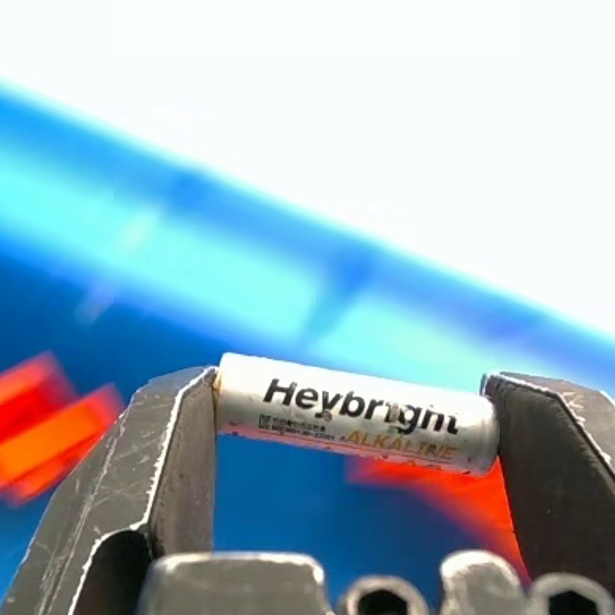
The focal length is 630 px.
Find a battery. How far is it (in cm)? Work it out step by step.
Pixel: (356, 415)
Endpoints: (215, 391), (496, 438)
Size in the image = √((496 − 215)² + (438 − 391)²) = 285 px
Actual size ≈ 4.5 cm
Depth = focal length × actual size / size in the image = 630 × 4.5 / 285 = 9.9 cm
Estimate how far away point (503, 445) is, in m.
0.098
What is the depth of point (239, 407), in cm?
10.0
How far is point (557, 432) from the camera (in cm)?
7.7
